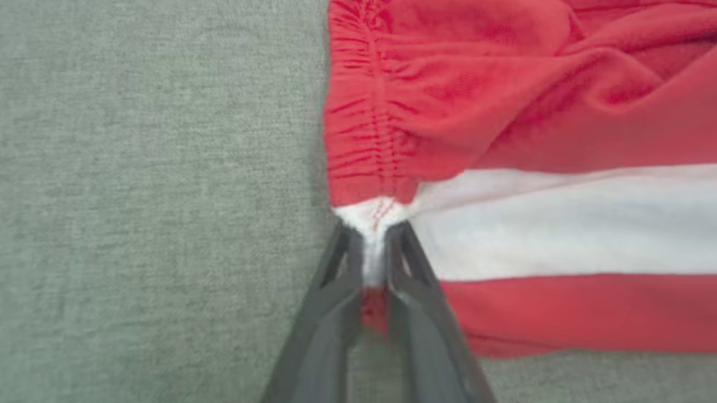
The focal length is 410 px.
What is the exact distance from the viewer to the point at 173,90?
0.126 meters

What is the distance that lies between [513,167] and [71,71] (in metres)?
0.139

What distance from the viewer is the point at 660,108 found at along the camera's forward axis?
4.37 inches

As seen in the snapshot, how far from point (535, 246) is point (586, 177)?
0.027 m

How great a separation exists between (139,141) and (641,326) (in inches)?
5.98

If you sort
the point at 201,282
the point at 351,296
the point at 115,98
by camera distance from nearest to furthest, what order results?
the point at 351,296 < the point at 201,282 < the point at 115,98

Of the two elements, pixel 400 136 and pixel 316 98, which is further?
pixel 316 98

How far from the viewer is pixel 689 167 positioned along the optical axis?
116 mm

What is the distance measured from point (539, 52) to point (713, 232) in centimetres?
7.2

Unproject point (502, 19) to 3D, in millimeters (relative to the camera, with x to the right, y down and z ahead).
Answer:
(47, -59, 132)

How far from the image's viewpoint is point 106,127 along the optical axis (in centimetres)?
11.6

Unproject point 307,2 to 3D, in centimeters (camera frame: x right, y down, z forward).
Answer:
(-2.0, -7.7, 15.7)

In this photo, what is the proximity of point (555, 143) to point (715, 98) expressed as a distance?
0.050m

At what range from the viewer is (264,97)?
0.426 feet

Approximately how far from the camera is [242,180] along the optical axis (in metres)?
0.115

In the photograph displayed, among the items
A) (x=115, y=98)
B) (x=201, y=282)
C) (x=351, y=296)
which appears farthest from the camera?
(x=115, y=98)

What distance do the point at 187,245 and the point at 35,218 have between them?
1.58 inches

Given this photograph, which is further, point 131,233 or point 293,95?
point 293,95

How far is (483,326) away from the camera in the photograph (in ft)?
0.338

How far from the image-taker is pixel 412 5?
5.51 inches

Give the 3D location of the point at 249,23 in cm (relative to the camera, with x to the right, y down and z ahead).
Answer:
(-3.9, -6.4, 14.6)

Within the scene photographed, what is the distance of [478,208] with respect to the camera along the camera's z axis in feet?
0.361
